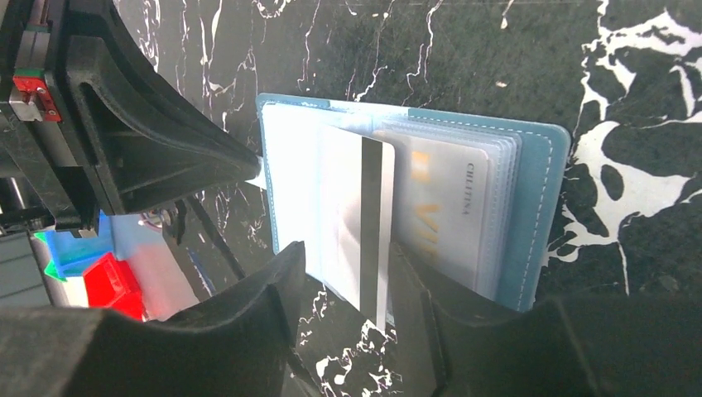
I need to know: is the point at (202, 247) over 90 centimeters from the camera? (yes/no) no
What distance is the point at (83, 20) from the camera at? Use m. 0.140 meters
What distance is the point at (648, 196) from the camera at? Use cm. 9.4 centimeters
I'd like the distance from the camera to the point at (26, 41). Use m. 0.125 meters
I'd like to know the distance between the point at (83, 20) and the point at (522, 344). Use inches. 7.2 inches
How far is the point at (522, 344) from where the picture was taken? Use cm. 3.9 centimeters
